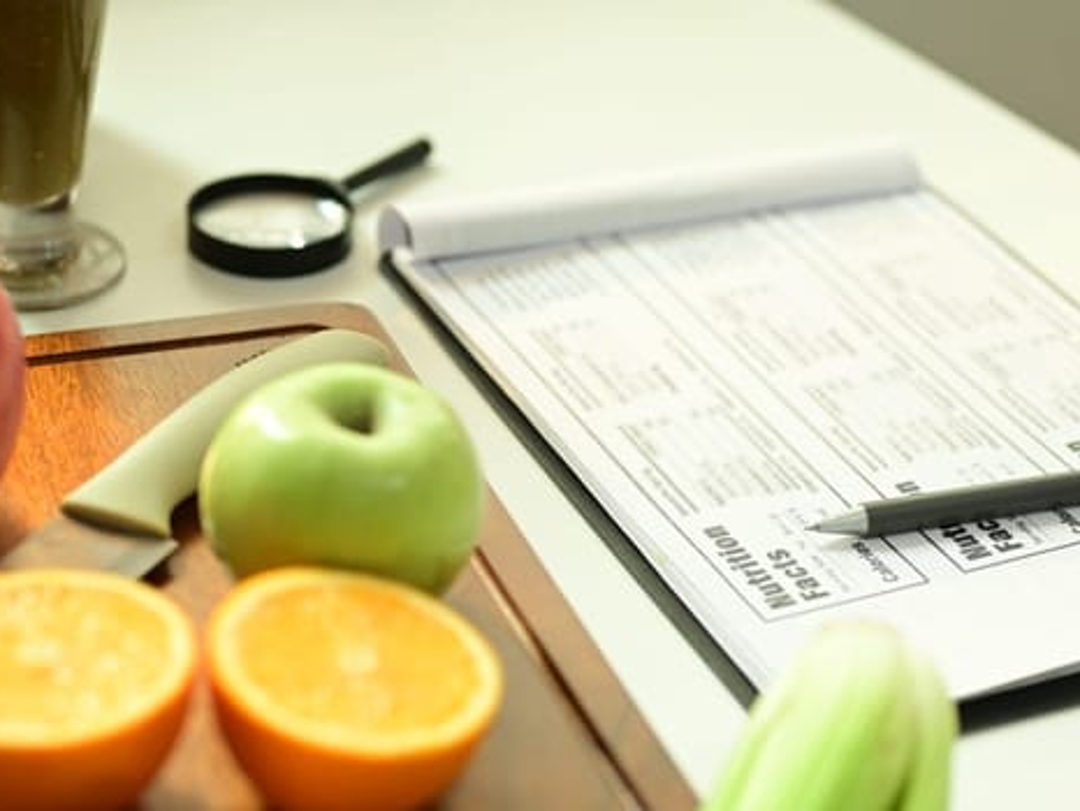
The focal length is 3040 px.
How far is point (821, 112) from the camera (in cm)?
122.0
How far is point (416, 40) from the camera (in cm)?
123.6
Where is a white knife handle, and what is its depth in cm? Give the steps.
Location: (191, 434)
Endpoints: (79, 520), (346, 330)
Apparent size = √((346 − 79)² + (520 − 330)²) = 328 px
Physical size ≈ 9.3 cm
Distance from the camera = focal length × physical size ÷ apparent size = 3040 × 9.3 ÷ 328 = 86.2 cm
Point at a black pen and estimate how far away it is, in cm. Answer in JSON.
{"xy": [1027, 497], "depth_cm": 93.0}
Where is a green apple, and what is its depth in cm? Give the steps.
Location: (344, 478)
Endpoints: (202, 469), (483, 490)
Apparent size = √((483 − 202)² + (490 − 469)²) = 282 px
Physical size ≈ 7.3 cm
Distance from the camera = focal length × physical size ÷ apparent size = 3040 × 7.3 ÷ 282 = 78.7 cm
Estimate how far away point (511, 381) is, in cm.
98.1
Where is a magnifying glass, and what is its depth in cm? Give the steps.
Location: (286, 216)
Endpoints: (191, 246), (432, 151)
Apparent size = √((432 − 191)² + (246 − 151)²) = 259 px
Physical size ≈ 9.1 cm
Distance from the camera = focal length × physical size ÷ apparent size = 3040 × 9.1 ÷ 259 = 106.8 cm
